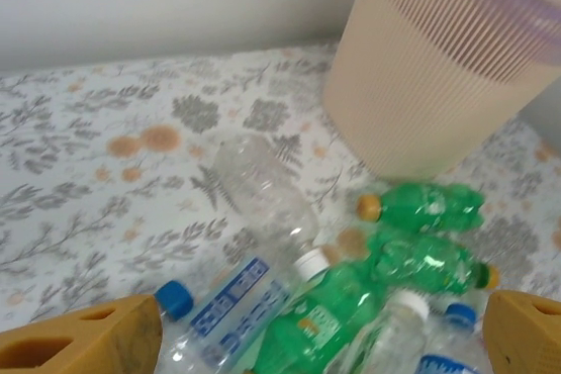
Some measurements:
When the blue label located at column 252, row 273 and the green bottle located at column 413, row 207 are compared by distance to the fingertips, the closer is the blue label.
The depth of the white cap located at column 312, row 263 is 37.3 centimeters.
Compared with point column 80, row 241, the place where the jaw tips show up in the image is lower.
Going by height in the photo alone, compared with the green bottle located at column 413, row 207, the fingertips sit lower.
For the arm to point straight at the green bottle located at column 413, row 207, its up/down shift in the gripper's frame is 16.1 centimeters down.
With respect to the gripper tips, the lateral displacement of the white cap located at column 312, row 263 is 0.6 centimeters to the left.
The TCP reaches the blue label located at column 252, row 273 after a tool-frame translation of 5.6 centimeters to the left, 15.3 centimeters down and 19.2 centimeters forward.
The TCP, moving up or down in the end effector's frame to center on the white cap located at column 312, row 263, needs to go 17.1 centimeters down.
